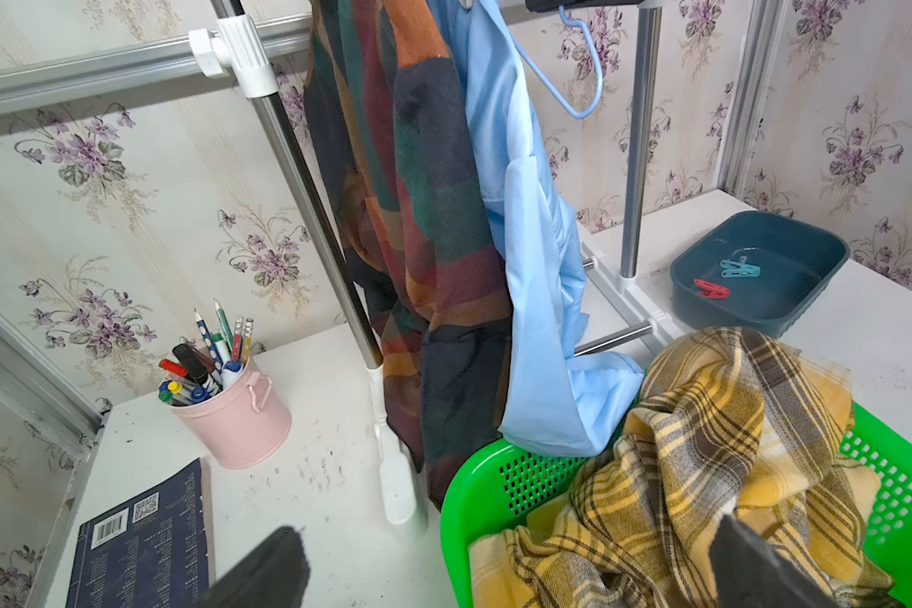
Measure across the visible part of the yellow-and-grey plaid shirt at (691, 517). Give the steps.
Real size ≈ 33.0 cm
Edges: (472, 584), (863, 465)
Apparent size = √((863 − 472)² + (584 − 465)²) = 409 px
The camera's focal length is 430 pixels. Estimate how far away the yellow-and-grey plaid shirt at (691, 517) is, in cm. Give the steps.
Distance = focal length × real size / apparent size = 430 × 33.0 / 409 = 34.7 cm
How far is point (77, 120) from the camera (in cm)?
46.4
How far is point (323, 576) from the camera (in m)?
0.414
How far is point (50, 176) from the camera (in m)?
0.477
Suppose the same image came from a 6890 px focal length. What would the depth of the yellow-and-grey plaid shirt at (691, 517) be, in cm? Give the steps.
Distance = focal length × real size / apparent size = 6890 × 33.0 / 409 = 555.9 cm
